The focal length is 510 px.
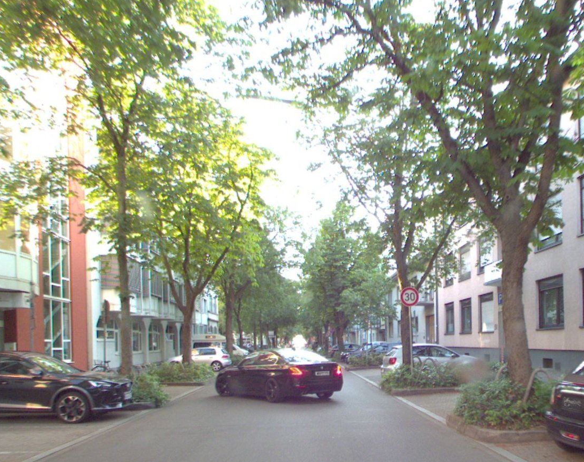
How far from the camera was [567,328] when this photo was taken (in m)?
16.8

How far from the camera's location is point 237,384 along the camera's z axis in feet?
49.6

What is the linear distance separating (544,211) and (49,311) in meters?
21.4

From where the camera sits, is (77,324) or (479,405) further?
(77,324)

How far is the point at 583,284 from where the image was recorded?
16.2m

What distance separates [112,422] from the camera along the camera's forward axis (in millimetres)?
11026

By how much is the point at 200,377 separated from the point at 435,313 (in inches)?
755

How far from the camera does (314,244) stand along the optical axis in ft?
112

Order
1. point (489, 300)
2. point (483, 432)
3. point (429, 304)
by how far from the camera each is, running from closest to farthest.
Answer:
1. point (483, 432)
2. point (489, 300)
3. point (429, 304)

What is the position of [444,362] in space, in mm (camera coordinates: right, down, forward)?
(5578, 4649, 17613)

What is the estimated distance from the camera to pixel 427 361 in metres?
17.6

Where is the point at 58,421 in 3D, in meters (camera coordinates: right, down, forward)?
(-5.00, 4.10, 11.14)

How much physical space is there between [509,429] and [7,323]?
1925cm

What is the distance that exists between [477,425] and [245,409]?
19.5 ft

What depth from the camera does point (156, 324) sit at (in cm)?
3956

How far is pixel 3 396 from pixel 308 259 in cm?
3236

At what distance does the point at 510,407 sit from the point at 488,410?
0.42 metres

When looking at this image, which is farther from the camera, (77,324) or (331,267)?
(331,267)

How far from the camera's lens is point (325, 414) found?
1035 centimetres

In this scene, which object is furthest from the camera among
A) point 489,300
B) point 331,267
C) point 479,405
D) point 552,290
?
point 331,267

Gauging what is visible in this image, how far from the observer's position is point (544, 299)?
19.1 m

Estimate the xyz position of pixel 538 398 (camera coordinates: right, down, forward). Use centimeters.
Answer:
(411, 269, 778)

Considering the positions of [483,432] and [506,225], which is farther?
[506,225]
